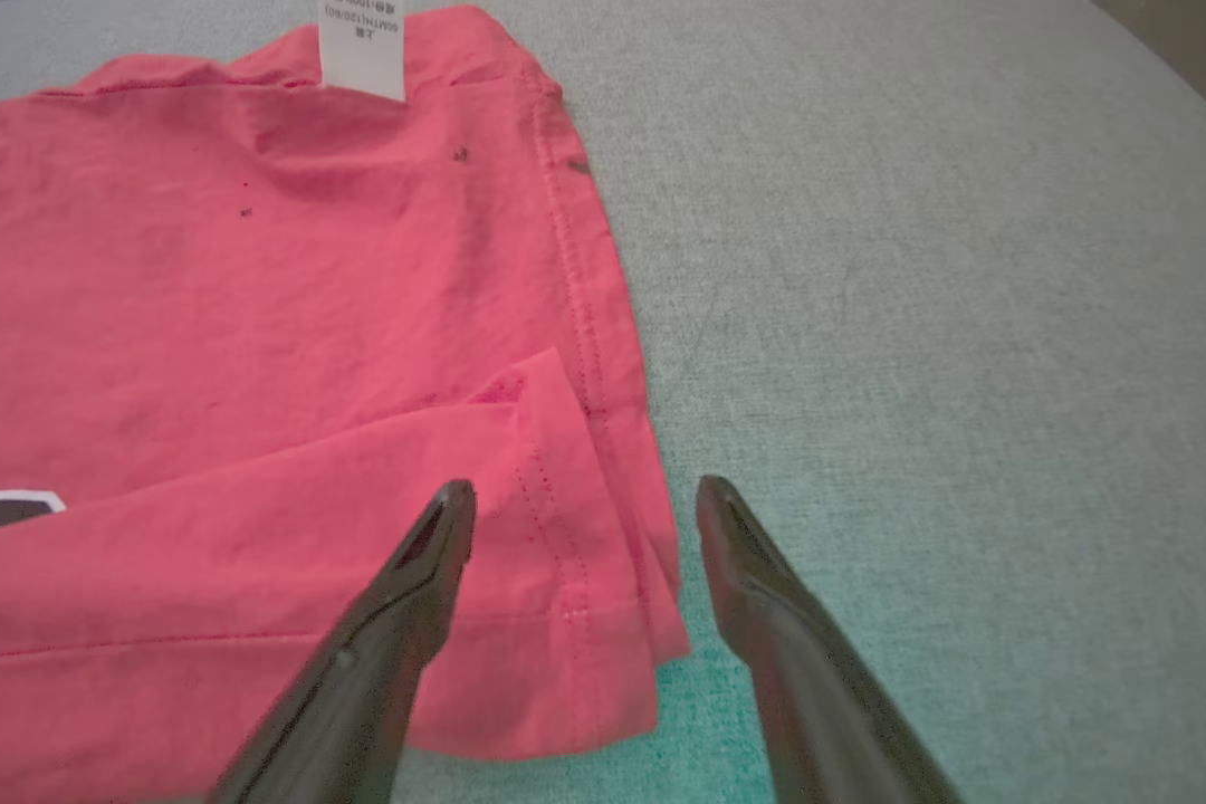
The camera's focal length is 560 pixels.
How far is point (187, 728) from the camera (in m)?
0.103
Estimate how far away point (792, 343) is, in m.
0.165
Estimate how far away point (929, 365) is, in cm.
16.4
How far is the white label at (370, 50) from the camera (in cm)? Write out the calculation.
True span ≈ 2.5 cm
Edges: (319, 50), (403, 50)
Span in pixels = 403 − 319 = 84 px
Depth = focal length × true span / span in pixels = 560 × 2.5 / 84 = 16.7 cm
